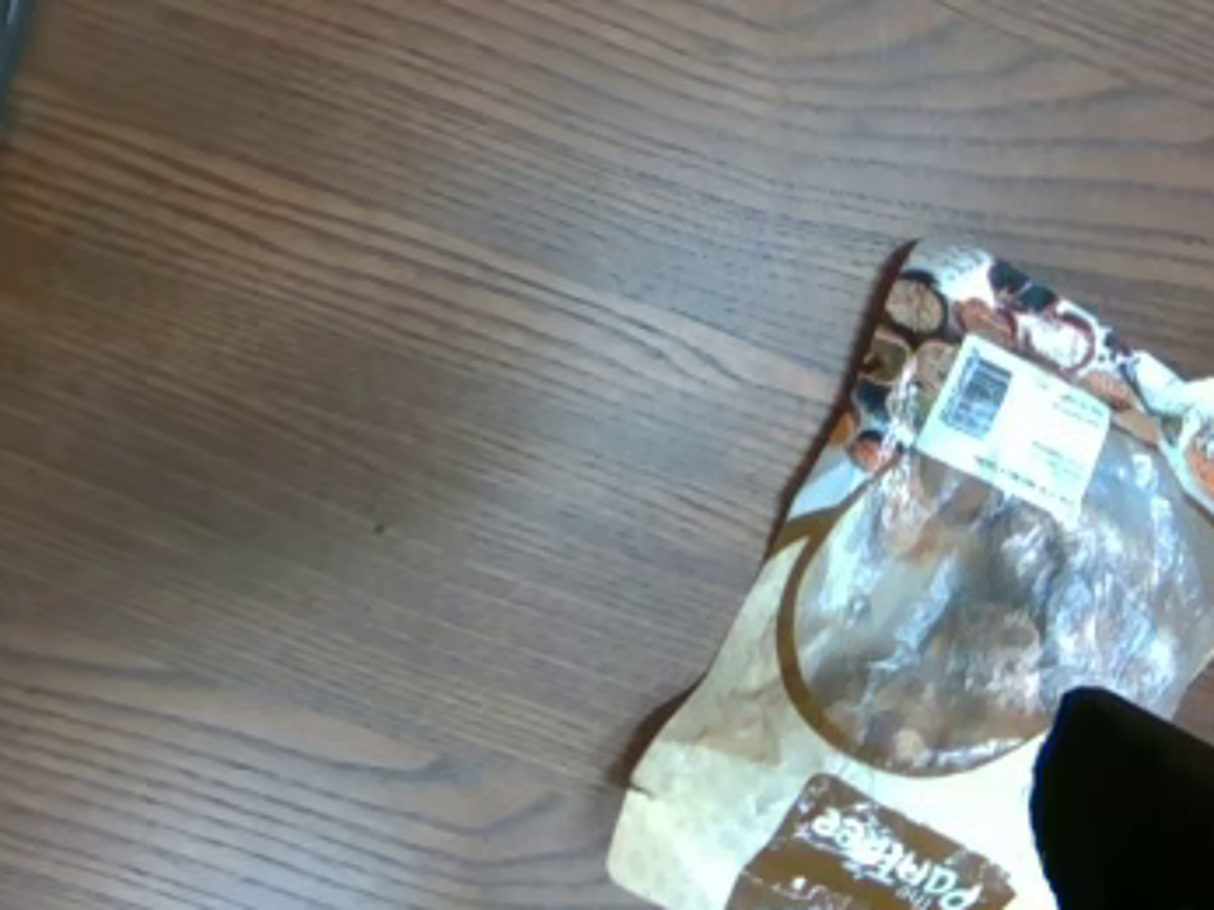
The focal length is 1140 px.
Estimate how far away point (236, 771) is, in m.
0.38
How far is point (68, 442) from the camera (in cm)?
36.7
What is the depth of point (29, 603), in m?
0.37
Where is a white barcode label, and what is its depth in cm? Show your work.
Position in the image: (1009, 407)
Endpoints: (941, 389), (1093, 467)
Size in the image = sqrt((1093 - 941)**2 + (467 - 389)**2) = 171 px
Physical size ~ 5.0 cm
Depth = focal length * physical size / size in the image = 1140 * 5.0 / 171 = 33.3 cm
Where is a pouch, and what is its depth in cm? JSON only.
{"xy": [1009, 582], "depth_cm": 34.4}
